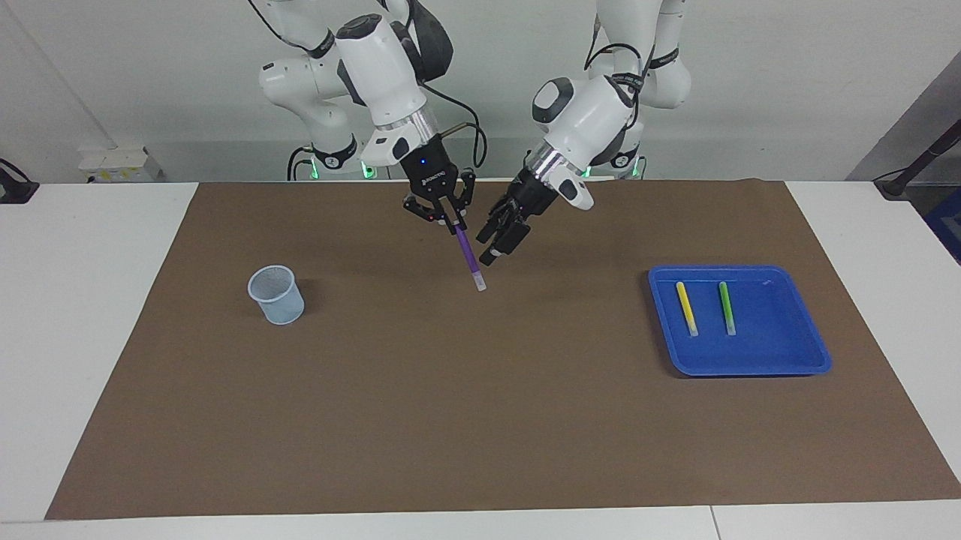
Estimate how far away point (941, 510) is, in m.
0.803
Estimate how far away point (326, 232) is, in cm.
113.5
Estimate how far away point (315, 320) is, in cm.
99.2
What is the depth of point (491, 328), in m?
0.990
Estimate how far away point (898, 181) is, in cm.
124.2
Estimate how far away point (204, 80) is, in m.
1.639
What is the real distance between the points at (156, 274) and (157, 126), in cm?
105.4
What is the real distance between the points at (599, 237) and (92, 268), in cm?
118.6
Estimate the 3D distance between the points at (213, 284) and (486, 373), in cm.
64.9
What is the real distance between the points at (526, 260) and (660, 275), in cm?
30.5
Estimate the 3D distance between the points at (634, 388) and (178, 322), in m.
0.958
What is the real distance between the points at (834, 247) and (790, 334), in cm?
32.1
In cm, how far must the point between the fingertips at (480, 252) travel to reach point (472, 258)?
1.9
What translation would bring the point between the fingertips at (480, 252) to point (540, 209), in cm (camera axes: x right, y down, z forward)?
9.9, -6.8, -6.5
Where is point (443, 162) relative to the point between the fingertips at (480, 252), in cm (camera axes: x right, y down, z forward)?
-5.9, -13.7, -10.0
